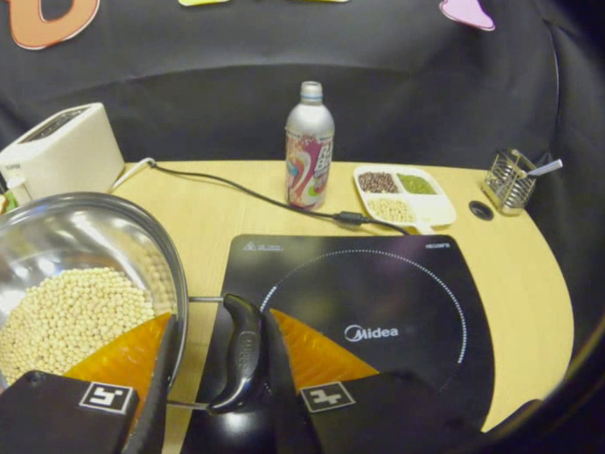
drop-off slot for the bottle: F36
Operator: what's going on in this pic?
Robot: A gripper with orange fingers is at the handle of a metal pan of pale round beans, on a wooden table with a Midea cooktop, a bottle and a divided dish.
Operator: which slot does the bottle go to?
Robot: F36
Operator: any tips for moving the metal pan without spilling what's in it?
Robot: Grip the handle firmly, keep it level
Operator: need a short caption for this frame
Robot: Gripper at a pan handle by a cooktop
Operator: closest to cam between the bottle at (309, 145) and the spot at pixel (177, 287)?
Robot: spot at pixel (177, 287)
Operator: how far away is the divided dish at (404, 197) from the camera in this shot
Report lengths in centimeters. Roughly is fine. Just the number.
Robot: 45
